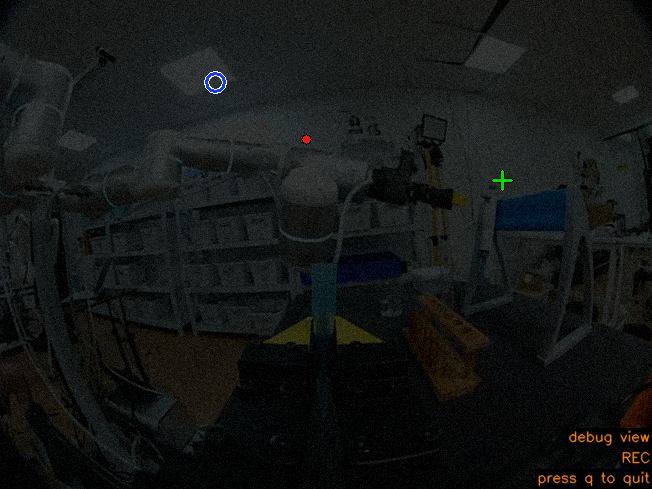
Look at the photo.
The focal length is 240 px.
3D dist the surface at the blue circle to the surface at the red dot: 122 centimeters.
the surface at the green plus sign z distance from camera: 242 centimeters.
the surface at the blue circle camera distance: 191 centimeters.
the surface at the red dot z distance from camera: 254 centimeters.
